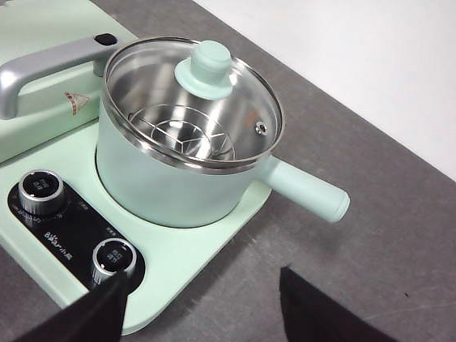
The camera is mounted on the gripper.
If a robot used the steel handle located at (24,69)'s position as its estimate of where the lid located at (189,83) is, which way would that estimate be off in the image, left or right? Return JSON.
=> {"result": "left"}
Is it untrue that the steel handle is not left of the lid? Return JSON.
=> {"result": "yes"}
